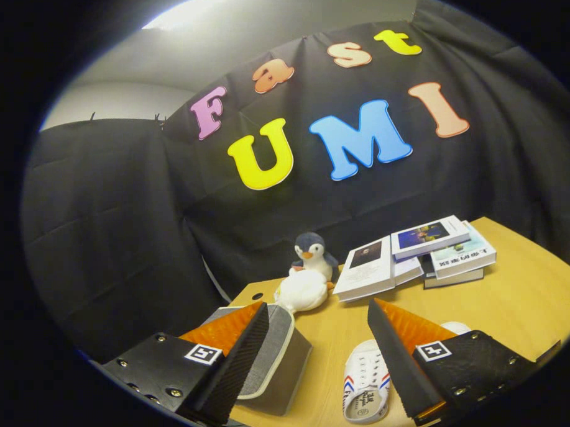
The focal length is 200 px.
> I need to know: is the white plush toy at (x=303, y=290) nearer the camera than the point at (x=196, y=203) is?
yes
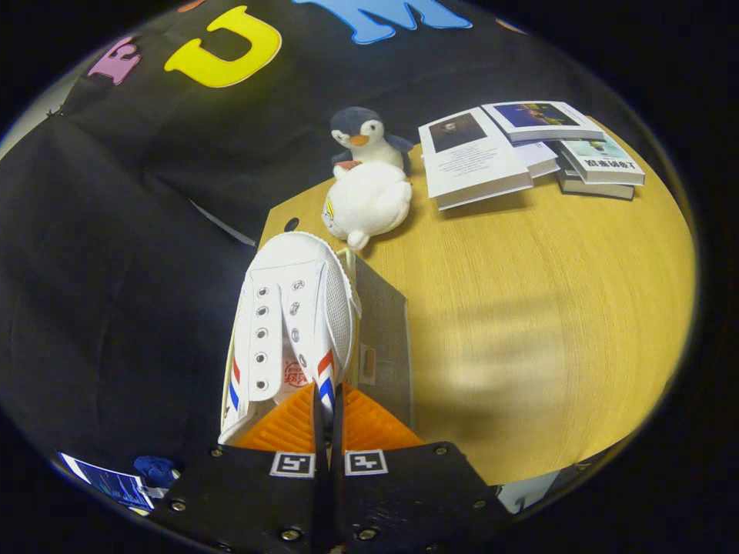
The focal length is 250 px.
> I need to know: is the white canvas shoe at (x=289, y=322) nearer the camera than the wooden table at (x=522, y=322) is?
yes
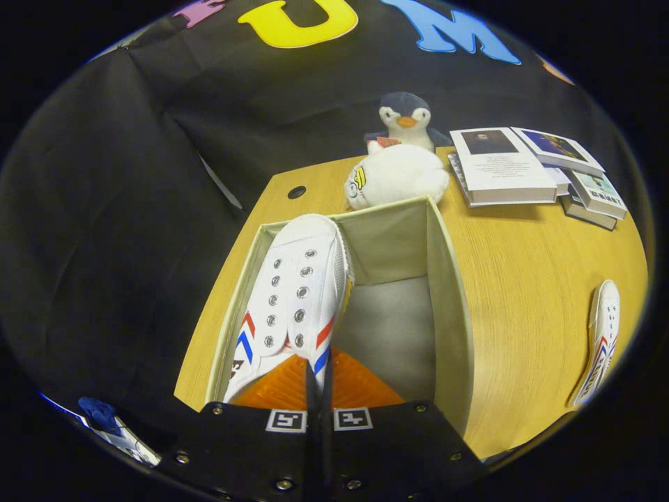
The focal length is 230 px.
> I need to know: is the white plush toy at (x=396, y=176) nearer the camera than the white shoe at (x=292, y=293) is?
no
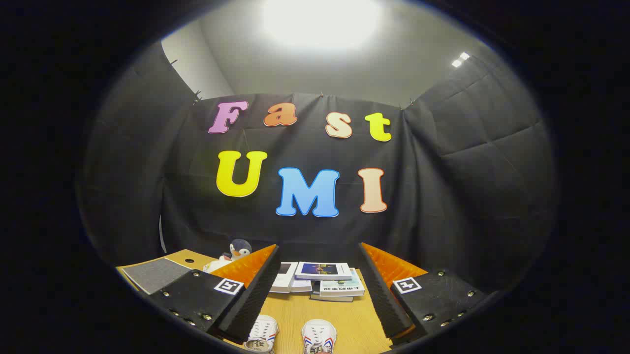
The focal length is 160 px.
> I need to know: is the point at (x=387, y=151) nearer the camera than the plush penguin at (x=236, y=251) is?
no
